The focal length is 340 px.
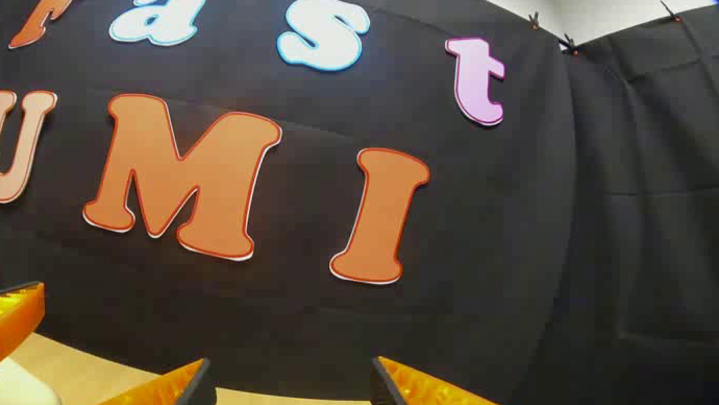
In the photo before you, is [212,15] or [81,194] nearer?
[81,194]

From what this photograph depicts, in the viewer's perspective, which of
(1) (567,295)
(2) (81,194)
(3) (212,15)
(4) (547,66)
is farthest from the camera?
(4) (547,66)

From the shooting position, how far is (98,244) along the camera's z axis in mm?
503

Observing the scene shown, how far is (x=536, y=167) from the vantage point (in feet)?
2.640

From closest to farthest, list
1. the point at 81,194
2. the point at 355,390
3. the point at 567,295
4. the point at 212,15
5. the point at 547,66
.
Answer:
the point at 81,194 → the point at 212,15 → the point at 355,390 → the point at 567,295 → the point at 547,66

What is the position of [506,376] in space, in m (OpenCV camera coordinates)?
(0.460, 0.550, 0.787)

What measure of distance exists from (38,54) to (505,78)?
1211 millimetres

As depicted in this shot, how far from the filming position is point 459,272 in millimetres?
727

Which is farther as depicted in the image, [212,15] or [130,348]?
[212,15]

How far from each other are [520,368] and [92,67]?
1.422m

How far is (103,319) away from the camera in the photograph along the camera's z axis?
0.511 metres

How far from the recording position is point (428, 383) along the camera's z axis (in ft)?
0.377

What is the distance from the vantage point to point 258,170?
59.8 centimetres

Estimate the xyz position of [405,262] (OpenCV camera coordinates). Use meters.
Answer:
(0.100, 0.140, 0.687)

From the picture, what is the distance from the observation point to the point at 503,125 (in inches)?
30.63

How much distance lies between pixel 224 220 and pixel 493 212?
1.952ft

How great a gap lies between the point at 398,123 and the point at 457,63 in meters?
0.272

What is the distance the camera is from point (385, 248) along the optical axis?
26.42 inches

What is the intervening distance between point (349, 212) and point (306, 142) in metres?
0.173

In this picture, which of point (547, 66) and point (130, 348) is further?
point (547, 66)

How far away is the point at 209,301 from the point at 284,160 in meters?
0.344

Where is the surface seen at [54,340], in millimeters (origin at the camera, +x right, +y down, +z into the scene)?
(-700, 377, 478)

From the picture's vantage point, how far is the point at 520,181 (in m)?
0.785
